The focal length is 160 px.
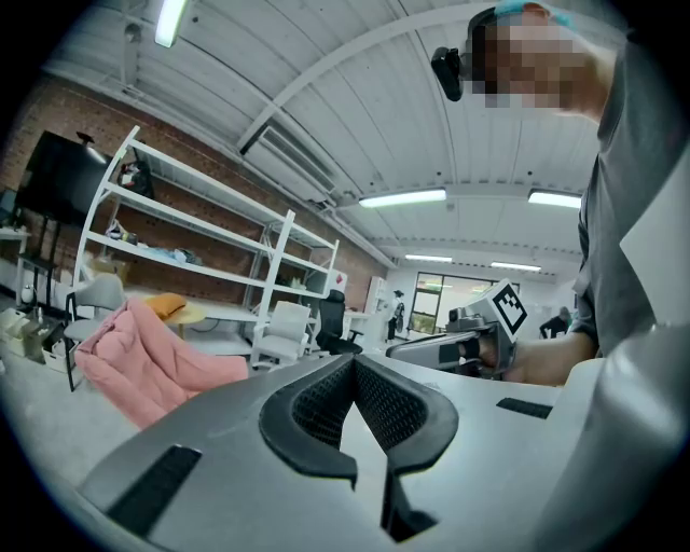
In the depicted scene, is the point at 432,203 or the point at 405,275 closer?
the point at 432,203

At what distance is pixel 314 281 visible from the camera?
296.4cm

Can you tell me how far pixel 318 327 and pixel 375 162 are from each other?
2.655 meters

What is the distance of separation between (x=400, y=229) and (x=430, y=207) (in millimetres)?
1170

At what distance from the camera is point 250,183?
2.045 m

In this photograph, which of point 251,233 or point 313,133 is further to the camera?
point 251,233

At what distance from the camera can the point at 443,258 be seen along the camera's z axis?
3753mm

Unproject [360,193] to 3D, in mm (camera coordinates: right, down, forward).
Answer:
(217, -1460, 2697)

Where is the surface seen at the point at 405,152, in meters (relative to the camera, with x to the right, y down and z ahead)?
(0.690, -1.483, 1.622)

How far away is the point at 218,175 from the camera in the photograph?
65.04 inches

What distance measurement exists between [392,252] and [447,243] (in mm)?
2078

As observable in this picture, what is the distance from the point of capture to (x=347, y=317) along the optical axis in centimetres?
349.6

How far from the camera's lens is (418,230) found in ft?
11.478

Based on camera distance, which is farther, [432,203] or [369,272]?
[369,272]

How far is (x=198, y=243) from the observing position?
5.299 ft

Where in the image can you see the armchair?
(135, 363)

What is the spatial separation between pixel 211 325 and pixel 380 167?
314.4 cm

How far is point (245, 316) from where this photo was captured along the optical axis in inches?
66.22
